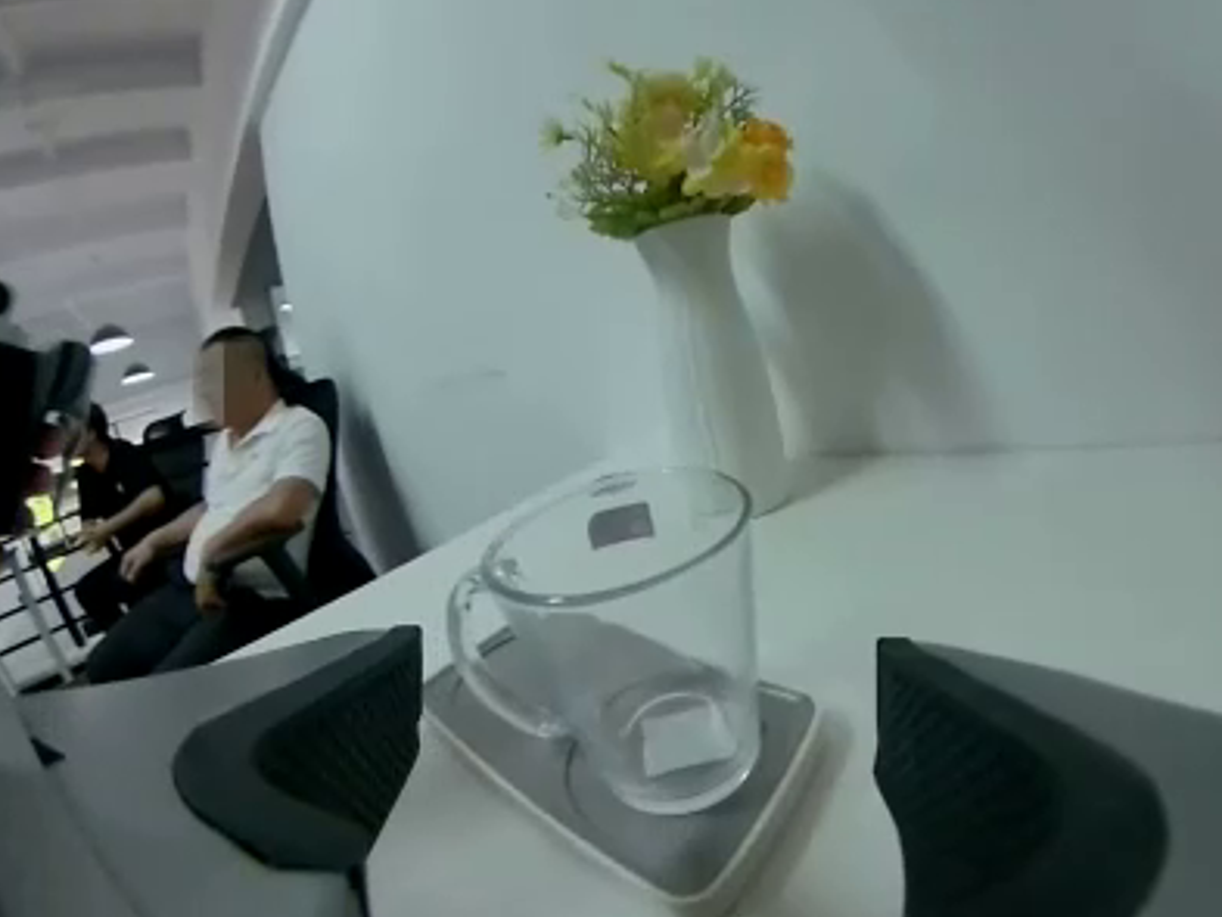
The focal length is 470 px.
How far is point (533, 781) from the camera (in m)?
0.146
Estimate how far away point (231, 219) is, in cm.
206.5
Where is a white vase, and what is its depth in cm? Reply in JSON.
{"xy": [722, 427], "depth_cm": 35.3}
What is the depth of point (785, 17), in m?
0.357
